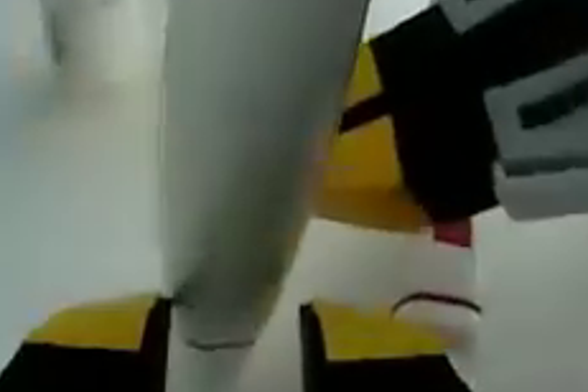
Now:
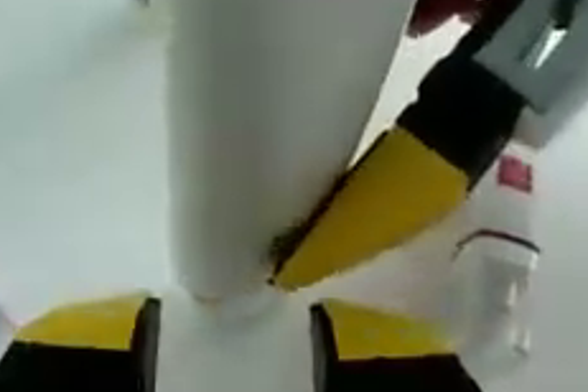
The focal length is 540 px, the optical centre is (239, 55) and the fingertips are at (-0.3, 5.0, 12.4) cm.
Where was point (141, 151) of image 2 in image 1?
[57, 216]
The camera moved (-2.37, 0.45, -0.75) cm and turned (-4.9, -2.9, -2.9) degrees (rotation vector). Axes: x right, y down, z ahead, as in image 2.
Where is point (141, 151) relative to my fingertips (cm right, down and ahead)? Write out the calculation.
Match in image 1: (57, 216)
Lens distortion: too large to triangulate
Estimated depth: about 20.6 cm
Right of the camera = (x - centre x) * depth / focal length = (141 - 239) * 20.6 / 540 = -3.7 cm
Down from the camera = (y - centre y) * depth / focal length = (151 - 55) * 20.6 / 540 = 3.7 cm
From the fingertips = (right, down, depth) - fingertips = (-3.7, 3.7, 20.6) - (-0.3, 5.0, 12.4) = (-3.4, -1.3, 8.2) cm
Between the fingers? no
